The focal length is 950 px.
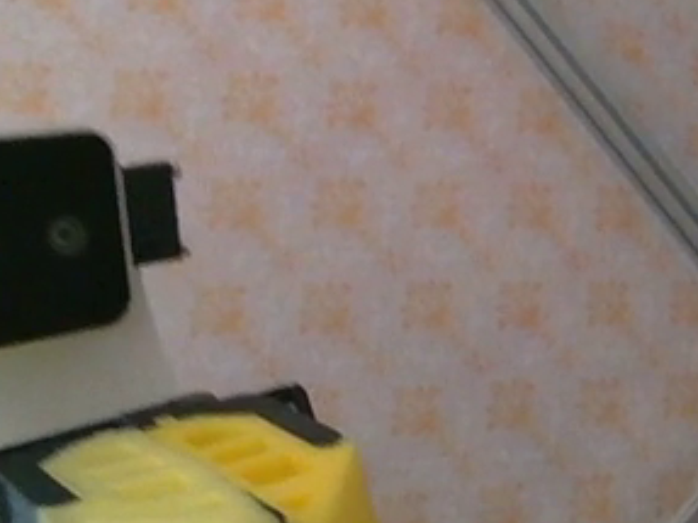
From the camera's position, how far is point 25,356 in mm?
196

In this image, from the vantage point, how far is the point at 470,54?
35.32 inches

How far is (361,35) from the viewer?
87.3cm

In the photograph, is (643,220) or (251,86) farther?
(643,220)

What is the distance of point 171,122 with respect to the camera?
2.709ft

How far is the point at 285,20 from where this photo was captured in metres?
0.86

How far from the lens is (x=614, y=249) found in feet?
3.02

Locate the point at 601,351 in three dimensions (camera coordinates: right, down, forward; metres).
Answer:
(0.246, 0.087, 0.910)

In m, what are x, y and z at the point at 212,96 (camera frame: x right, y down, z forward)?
(-0.117, -0.145, 0.837)

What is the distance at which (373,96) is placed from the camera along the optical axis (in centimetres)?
87.2

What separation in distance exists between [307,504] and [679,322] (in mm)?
866

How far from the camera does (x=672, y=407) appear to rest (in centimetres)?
92.5

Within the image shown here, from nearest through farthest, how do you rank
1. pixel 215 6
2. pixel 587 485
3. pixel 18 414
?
pixel 18 414
pixel 215 6
pixel 587 485

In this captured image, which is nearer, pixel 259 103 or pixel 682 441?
pixel 259 103

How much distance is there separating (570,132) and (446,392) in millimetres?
281

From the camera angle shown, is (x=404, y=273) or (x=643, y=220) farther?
(x=643, y=220)

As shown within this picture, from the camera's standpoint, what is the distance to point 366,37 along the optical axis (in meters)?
0.87

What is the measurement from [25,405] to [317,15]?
0.72 metres

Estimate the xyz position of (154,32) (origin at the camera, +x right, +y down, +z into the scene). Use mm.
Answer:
(-166, -197, 828)

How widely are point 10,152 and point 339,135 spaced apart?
68.1 centimetres

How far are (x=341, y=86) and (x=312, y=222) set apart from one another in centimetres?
12.8

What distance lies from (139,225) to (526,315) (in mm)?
718

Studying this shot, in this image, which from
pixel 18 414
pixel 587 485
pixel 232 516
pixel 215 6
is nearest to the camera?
pixel 232 516
